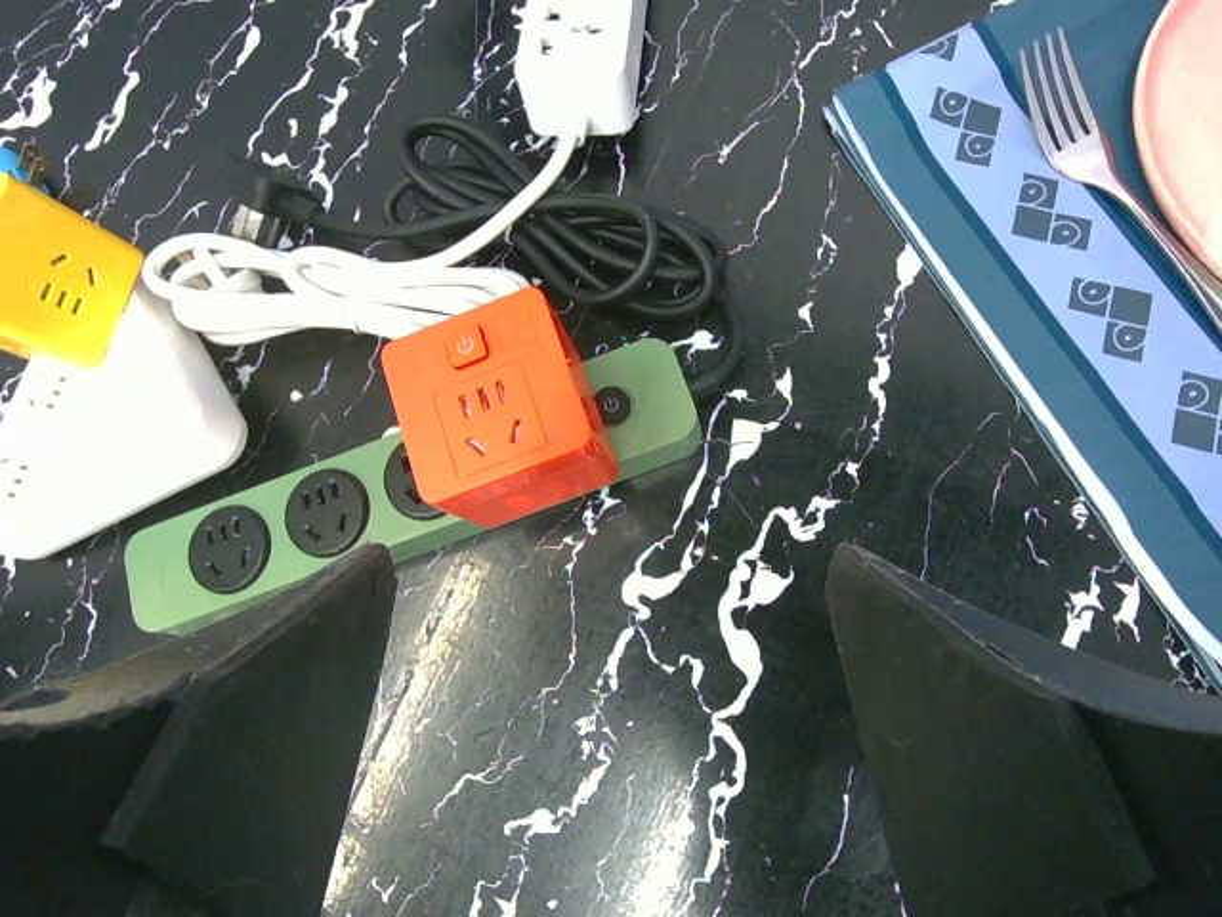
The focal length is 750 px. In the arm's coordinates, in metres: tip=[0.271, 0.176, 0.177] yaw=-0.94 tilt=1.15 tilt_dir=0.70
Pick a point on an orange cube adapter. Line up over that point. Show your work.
Orange cube adapter: pixel (503, 430)
Spot straight below the gripper: (677, 622)
Error right in the image ~ -0.046 m
Error up in the image ~ 0.054 m
Image right, in the arm's axes = (cos(yaw), sin(yaw)) = (cos(-0.94), sin(-0.94)) = (0.590, -0.808)
Image up, in the arm's axes = (-sin(yaw), cos(yaw)) = (0.808, 0.590)
Move = error right * image right + error up * image up = -0.046 * (0.590, -0.808) + 0.054 * (0.808, 0.590) = (0.016, 0.069) m
New position = tip + move = (0.271, 0.176) + (0.016, 0.069) = (0.287, 0.245) m
Length of the move = sqrt(0.016**2 + 0.069**2) = 0.071 m
Lined up already (within 0.02 m)? 0.071 >= 0.02, so no
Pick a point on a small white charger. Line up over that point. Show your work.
Small white charger: pixel (579, 46)
Spot straight below the gripper: (677, 622)
Error right in the image ~ -0.031 m
Error up in the image ~ 0.239 m
Image right, in the arm's axes = (cos(yaw), sin(yaw)) = (cos(-0.94), sin(-0.94)) = (0.590, -0.808)
Image up, in the arm's axes = (-sin(yaw), cos(yaw)) = (0.808, 0.590)
Move = error right * image right + error up * image up = -0.031 * (0.590, -0.808) + 0.239 * (0.808, 0.590) = (0.175, 0.166) m
New position = tip + move = (0.271, 0.176) + (0.175, 0.166) = (0.446, 0.342) m
Length of the move = sqrt(0.175**2 + 0.166**2) = 0.241 m
Lined up already (within 0.02 m)? 0.241 >= 0.02, so no
